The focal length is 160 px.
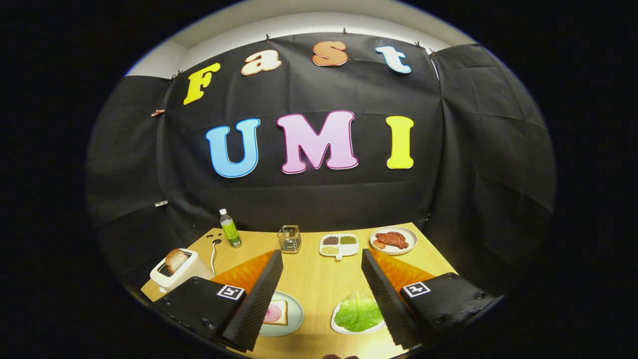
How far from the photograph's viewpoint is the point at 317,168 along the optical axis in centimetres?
79.0

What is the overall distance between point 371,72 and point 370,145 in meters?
0.521

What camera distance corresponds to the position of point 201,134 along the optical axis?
0.727 metres

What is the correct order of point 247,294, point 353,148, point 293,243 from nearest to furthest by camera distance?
point 247,294
point 293,243
point 353,148

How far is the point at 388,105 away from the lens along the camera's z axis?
0.729 meters

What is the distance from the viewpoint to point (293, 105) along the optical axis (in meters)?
0.715

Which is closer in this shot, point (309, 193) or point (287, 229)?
point (287, 229)

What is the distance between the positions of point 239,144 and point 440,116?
121.0cm

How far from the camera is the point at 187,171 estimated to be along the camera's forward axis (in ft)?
2.541

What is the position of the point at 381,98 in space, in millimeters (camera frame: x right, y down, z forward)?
(312, -536, 719)

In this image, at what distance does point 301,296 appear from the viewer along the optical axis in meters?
0.380

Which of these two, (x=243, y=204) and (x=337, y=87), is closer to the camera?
(x=337, y=87)

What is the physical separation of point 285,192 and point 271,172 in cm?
13.5

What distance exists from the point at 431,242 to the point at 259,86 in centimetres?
154.3

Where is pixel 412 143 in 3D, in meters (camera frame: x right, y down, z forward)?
(0.493, -0.269, 0.782)

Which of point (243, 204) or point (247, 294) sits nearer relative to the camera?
point (247, 294)

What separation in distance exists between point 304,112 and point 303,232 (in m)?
0.720

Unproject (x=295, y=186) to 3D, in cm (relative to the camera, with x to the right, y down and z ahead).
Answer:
(-13.9, 0.2, 80.8)

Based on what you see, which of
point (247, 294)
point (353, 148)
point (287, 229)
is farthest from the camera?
point (353, 148)

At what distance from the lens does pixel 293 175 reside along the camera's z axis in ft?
2.609

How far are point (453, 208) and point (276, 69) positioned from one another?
1397mm

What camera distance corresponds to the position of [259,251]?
0.642 m

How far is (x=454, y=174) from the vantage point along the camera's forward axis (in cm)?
75.0
